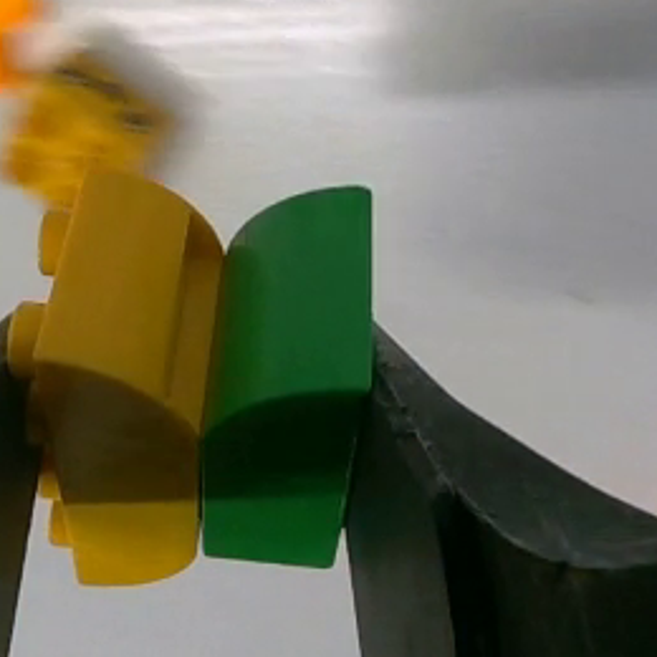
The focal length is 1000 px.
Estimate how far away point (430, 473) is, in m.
0.085
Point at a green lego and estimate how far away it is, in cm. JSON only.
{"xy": [291, 390], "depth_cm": 11.4}
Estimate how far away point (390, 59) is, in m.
0.203
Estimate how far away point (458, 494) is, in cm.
8.0
